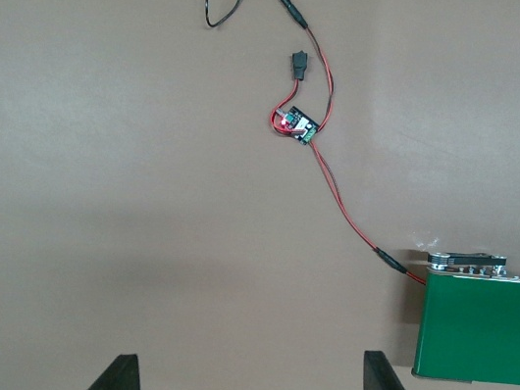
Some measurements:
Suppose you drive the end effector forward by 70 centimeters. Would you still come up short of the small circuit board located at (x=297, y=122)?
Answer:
no
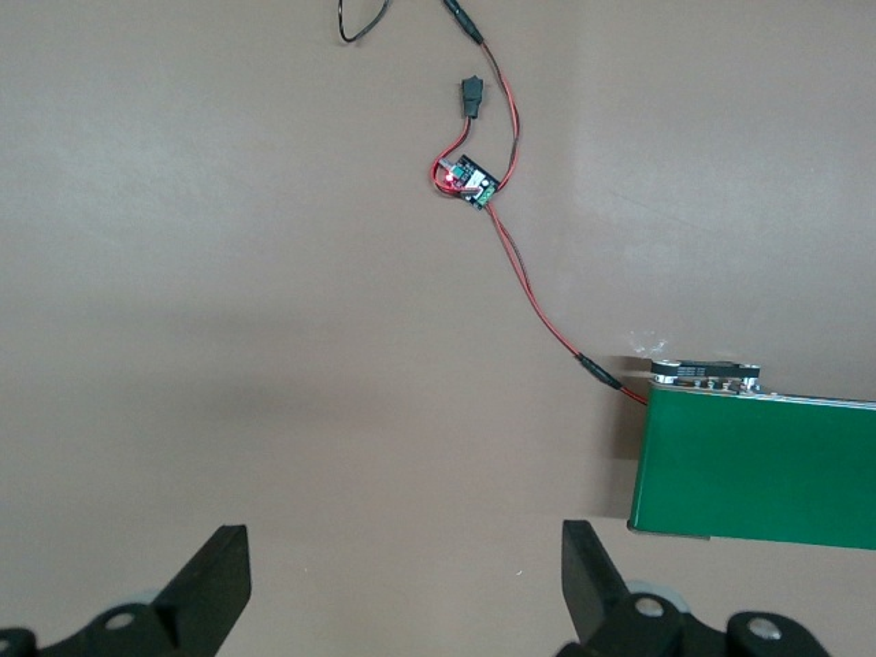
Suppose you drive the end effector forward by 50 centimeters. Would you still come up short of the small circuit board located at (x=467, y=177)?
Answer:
no
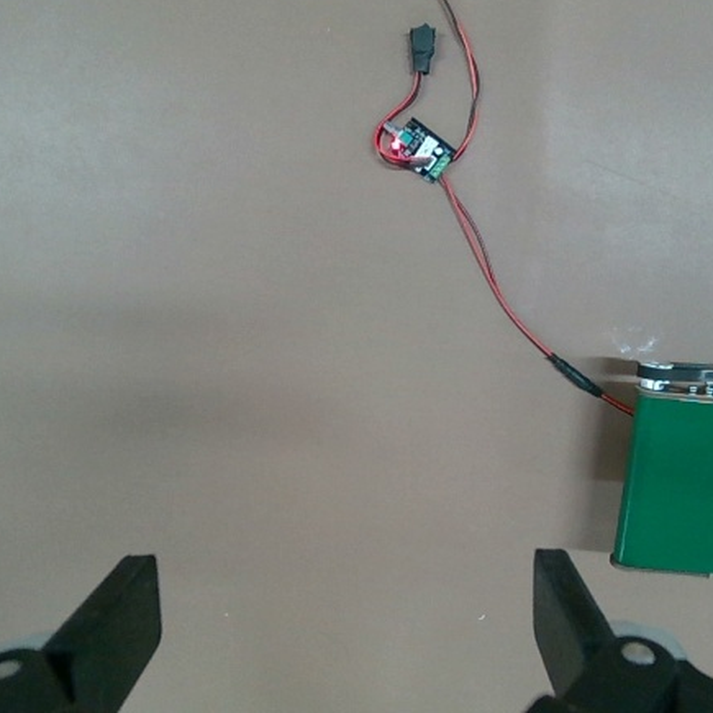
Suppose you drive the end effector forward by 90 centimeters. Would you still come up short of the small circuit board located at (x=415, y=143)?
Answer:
no
